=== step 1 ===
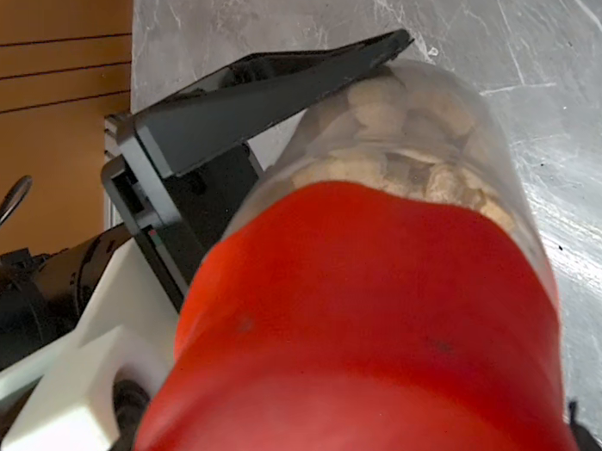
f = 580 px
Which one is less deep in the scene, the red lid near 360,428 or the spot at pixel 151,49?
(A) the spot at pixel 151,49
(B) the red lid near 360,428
B
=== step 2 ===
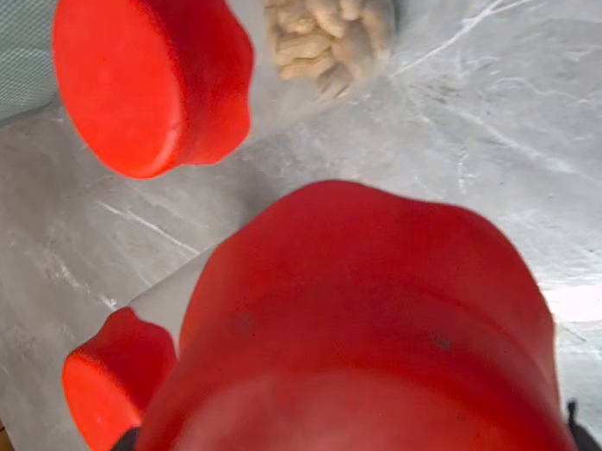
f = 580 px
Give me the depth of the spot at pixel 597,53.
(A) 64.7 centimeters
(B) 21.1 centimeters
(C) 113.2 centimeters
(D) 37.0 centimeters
B
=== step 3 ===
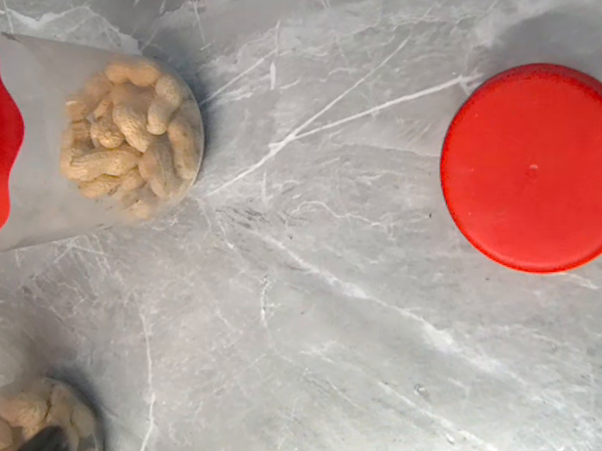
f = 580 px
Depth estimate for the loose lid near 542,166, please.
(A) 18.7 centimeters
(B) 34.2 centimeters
A
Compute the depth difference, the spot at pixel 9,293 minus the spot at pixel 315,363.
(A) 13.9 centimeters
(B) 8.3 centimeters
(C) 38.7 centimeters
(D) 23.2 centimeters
B
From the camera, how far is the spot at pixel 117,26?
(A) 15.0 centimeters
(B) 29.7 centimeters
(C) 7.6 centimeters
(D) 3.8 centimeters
B
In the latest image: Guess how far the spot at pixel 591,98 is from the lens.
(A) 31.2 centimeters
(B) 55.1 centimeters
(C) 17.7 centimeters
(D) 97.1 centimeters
C
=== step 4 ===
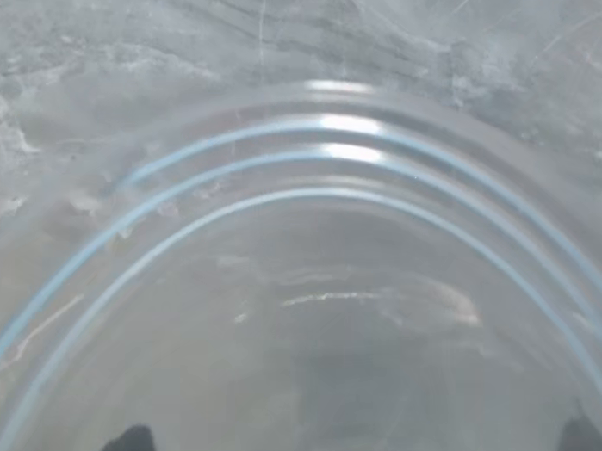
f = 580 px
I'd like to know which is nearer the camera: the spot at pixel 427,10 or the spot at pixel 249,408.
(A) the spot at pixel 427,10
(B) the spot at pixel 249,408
B
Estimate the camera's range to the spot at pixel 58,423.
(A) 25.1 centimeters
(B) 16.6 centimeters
B
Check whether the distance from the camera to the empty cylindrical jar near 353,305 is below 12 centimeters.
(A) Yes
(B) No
B
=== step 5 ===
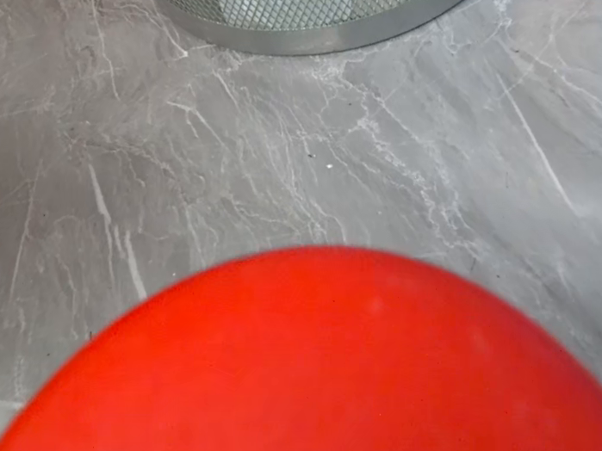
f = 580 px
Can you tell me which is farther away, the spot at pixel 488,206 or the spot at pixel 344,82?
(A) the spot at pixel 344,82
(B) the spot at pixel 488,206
A
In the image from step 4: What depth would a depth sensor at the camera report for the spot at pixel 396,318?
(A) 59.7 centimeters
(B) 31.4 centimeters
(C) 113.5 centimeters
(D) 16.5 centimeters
D
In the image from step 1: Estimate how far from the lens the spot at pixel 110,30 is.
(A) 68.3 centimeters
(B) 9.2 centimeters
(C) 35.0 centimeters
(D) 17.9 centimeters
A
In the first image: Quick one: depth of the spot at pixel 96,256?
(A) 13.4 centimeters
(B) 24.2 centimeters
B
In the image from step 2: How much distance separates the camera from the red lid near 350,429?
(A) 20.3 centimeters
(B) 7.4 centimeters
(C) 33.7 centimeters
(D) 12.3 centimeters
B
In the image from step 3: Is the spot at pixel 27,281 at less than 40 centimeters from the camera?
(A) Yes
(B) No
A
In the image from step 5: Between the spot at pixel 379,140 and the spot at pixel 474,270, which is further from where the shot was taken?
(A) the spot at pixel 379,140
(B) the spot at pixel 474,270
A
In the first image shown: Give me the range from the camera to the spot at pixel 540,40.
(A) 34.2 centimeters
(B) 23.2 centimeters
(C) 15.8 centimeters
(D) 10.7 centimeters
A
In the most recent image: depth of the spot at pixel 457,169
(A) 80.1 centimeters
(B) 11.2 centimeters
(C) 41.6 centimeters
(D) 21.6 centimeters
D
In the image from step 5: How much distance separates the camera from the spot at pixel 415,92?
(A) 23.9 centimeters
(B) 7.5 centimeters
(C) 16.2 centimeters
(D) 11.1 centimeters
A
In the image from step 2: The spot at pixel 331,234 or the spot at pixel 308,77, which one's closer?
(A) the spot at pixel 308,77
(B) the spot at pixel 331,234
B
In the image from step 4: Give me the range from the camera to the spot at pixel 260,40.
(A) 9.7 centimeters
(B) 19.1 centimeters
B
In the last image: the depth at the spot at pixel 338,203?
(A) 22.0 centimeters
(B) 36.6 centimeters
A
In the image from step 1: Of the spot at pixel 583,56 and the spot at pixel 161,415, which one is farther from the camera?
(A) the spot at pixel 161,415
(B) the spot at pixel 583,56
B
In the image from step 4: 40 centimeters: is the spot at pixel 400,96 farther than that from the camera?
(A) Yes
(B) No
B
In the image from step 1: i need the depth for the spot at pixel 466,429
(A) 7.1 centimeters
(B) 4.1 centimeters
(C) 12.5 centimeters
A
